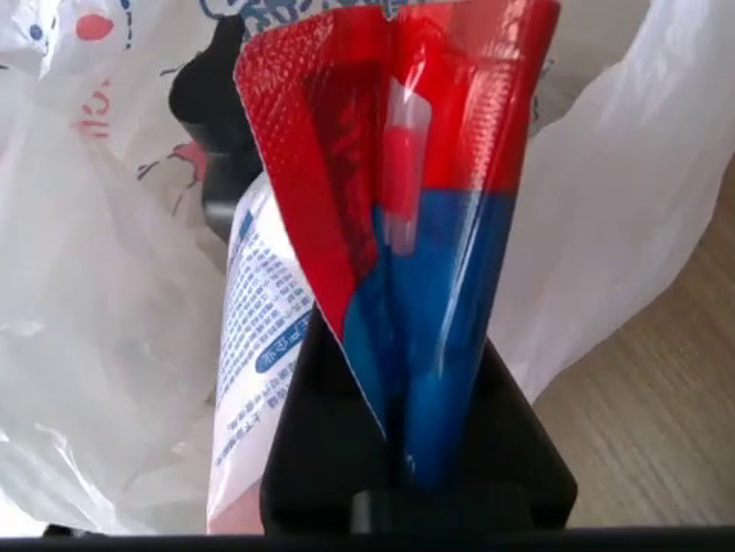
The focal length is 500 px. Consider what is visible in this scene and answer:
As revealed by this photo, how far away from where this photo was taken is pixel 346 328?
0.07 metres

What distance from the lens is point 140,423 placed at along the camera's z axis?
0.691 ft

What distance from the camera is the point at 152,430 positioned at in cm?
21.3

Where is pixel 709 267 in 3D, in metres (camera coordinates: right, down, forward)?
(0.158, -0.004, 0.242)

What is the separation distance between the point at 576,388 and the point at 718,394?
5.6cm

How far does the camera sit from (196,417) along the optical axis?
232mm

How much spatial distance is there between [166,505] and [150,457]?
2.1cm

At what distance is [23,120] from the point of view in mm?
181

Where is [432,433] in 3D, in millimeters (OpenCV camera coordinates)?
(9, 21, 67)

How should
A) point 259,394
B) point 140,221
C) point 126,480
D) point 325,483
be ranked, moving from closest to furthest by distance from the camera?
point 325,483, point 259,394, point 126,480, point 140,221

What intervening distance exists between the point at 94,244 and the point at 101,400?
0.07 meters

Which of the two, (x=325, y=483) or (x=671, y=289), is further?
(x=671, y=289)

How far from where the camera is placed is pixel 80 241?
0.21 meters

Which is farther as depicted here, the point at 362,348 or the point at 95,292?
the point at 95,292

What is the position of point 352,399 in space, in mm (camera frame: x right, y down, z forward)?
(-2, 19, 76)

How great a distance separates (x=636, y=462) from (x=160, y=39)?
10.40 inches

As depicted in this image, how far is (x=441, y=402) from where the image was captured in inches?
2.62

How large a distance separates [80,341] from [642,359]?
0.25m

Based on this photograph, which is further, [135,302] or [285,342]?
[135,302]

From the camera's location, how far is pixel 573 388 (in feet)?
0.77

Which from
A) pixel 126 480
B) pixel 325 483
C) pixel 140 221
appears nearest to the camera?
pixel 325 483

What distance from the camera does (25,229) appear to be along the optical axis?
19.0 cm

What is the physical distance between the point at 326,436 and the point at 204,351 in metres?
0.20
